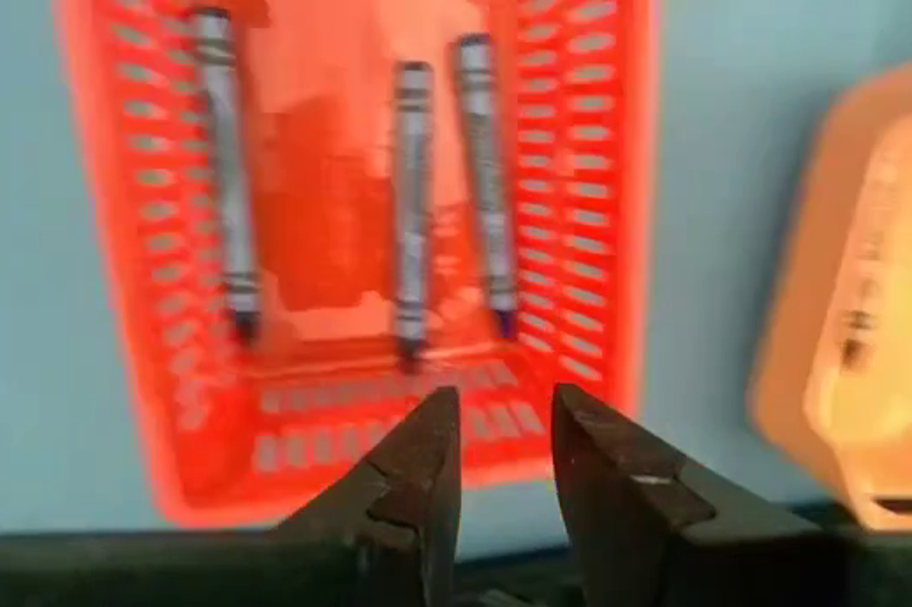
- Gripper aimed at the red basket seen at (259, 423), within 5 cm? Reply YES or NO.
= NO.
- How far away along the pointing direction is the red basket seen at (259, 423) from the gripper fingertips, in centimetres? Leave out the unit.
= 4.4
